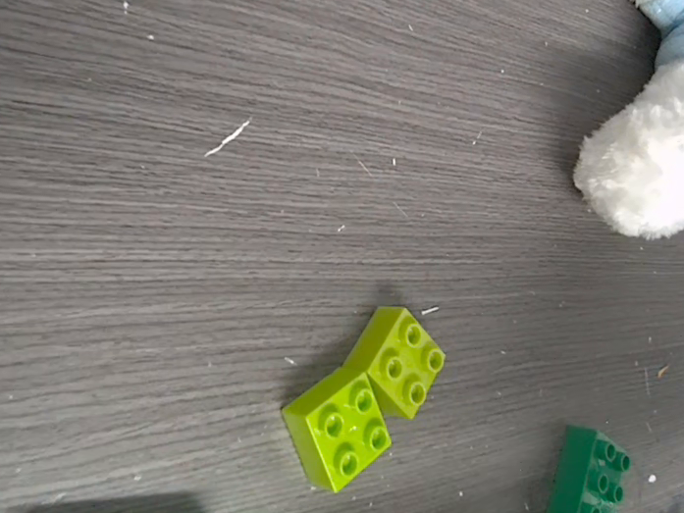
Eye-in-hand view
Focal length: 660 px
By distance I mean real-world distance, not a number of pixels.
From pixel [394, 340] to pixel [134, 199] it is 11.6 cm.
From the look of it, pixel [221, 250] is 25.0 cm from the camera.
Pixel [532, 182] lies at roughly 36.1 cm from the camera.
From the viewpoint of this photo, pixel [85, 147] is 22.3 cm away.
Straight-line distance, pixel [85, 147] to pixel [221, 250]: 5.9 cm.
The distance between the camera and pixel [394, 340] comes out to 27.5 cm.
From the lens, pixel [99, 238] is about 22.4 cm away.
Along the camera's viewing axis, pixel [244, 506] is 25.3 cm out.
